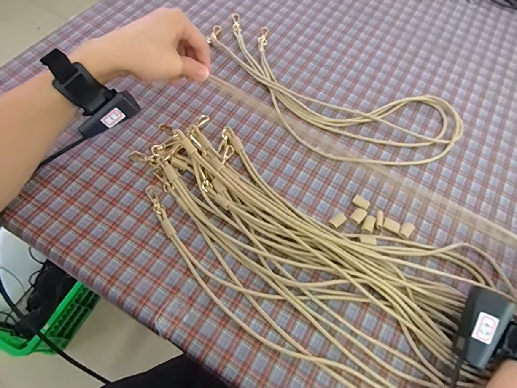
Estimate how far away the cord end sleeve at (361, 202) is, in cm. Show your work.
Edges: (353, 198), (368, 208)
Physical size ≈ 2.3 cm
Apparent size = √((368 − 353)² + (208 − 198)²) = 18 px
Focal length ≈ 330 px
Depth = focal length × physical size / apparent size = 330 × 2.3 / 18 = 42.2 cm
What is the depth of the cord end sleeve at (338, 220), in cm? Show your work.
Edges: (331, 225), (344, 214)
Physical size ≈ 2.1 cm
Apparent size = √((344 − 331)² + (225 − 214)²) = 17 px
Depth = focal length × physical size / apparent size = 330 × 2.1 / 17 = 40.8 cm
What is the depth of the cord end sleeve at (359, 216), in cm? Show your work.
Edges: (364, 209), (354, 221)
Physical size ≈ 1.9 cm
Apparent size = √((364 − 354)² + (221 − 209)²) = 16 px
Depth = focal length × physical size / apparent size = 330 × 1.9 / 16 = 39.2 cm
